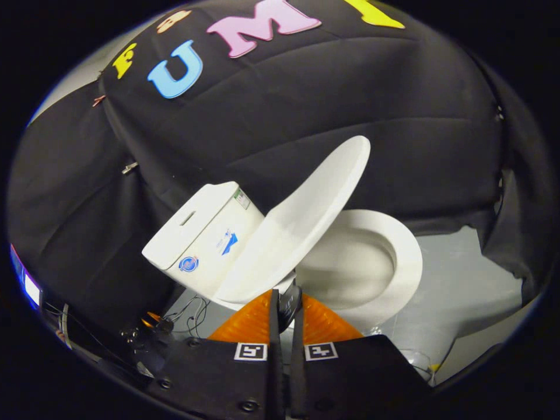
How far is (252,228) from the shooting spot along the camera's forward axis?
0.61 meters

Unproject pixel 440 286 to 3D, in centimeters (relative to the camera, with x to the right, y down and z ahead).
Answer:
(54.2, 29.2, 42.4)

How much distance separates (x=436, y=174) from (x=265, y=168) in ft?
2.28

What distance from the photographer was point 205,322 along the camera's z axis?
0.92 metres

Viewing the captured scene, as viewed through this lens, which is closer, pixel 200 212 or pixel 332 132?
pixel 200 212

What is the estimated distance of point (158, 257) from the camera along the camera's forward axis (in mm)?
417

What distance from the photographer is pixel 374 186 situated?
675mm

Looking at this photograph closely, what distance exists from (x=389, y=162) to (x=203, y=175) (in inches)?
34.73

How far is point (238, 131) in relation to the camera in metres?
0.70

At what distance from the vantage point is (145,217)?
1.05m

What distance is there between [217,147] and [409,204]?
87.3 cm

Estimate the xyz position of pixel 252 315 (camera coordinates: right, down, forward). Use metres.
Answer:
(-0.018, 0.074, 0.101)

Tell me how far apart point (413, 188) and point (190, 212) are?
0.81 metres

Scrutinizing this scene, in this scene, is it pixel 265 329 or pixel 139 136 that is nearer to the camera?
pixel 265 329

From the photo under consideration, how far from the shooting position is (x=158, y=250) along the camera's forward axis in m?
0.44

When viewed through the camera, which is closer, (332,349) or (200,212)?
(332,349)

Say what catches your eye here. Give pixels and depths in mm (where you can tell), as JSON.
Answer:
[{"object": "white toilet lid", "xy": [305, 216]}, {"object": "tank", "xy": [203, 233], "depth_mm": 474}]

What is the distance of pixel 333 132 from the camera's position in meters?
0.58
